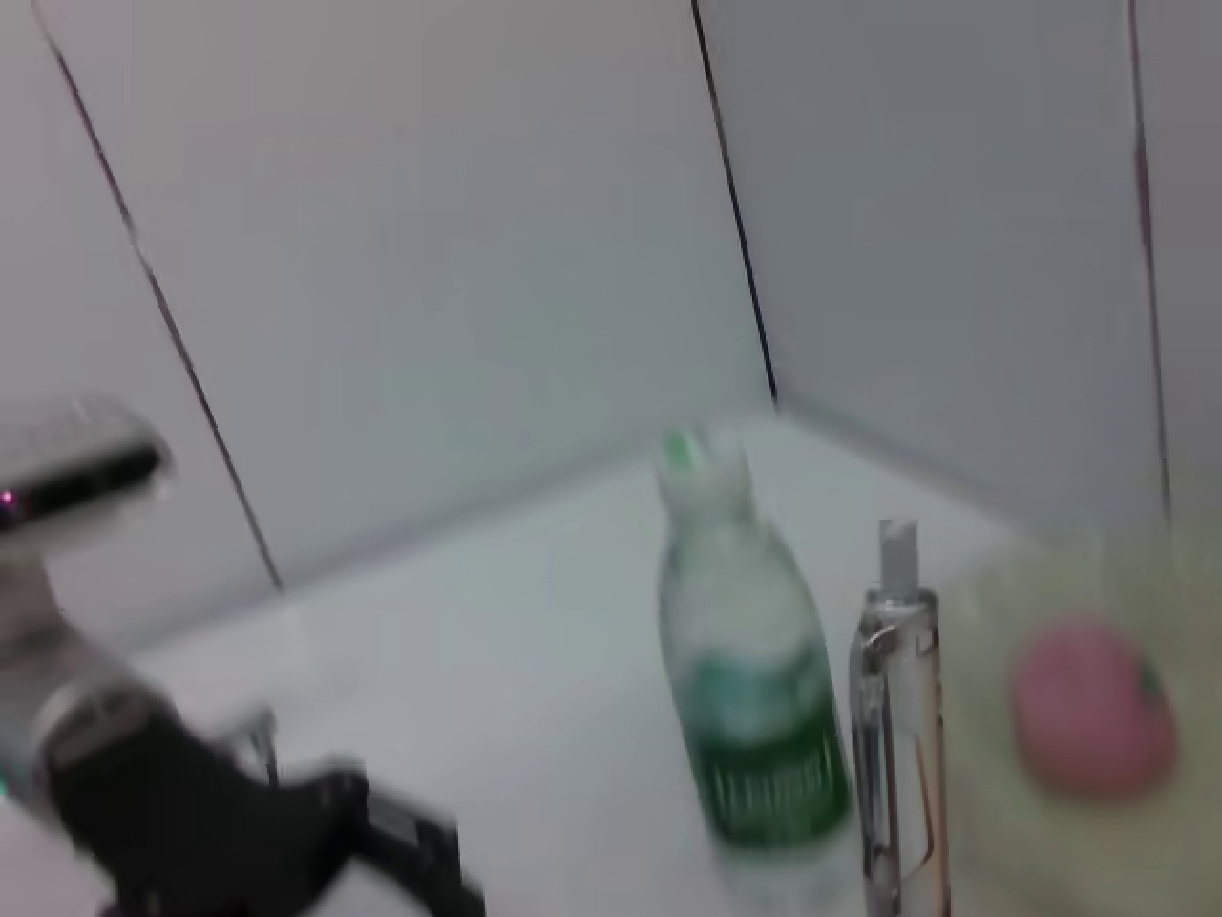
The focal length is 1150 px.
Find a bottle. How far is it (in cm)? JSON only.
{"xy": [745, 654], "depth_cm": 40.1}
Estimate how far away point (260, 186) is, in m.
0.738
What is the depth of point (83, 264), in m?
0.717
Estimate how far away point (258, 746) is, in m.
0.630
